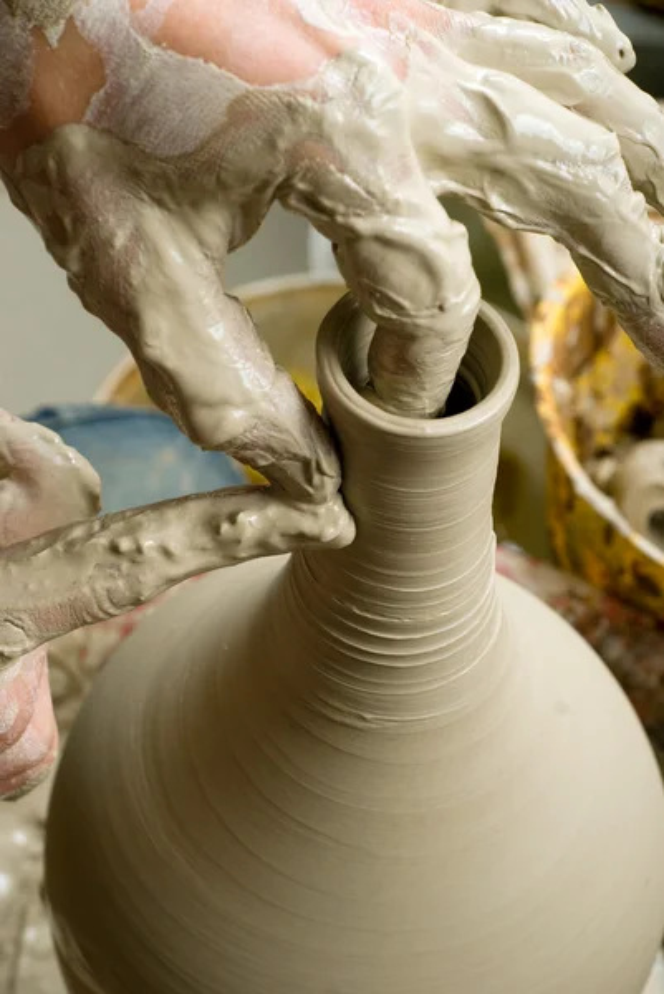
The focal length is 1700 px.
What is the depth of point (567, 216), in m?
0.360
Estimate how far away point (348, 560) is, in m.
0.396
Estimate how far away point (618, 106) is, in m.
0.379
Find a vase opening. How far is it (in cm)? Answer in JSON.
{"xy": [466, 395], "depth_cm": 39.8}
